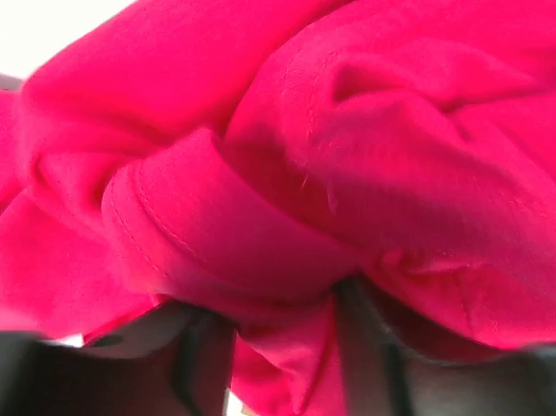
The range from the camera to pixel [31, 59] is 0.14 meters.
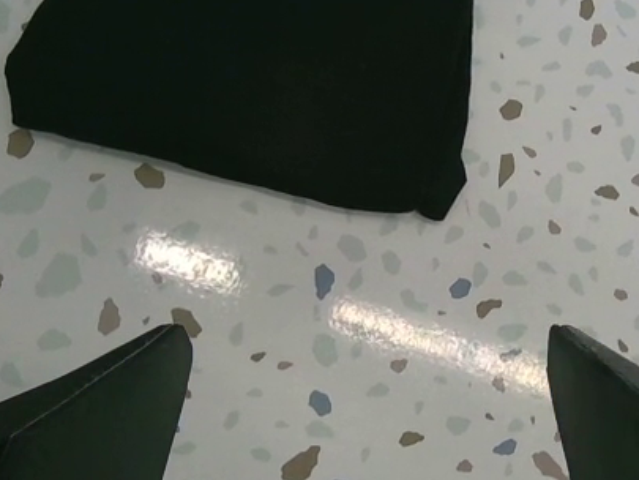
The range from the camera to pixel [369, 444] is 0.37 meters.
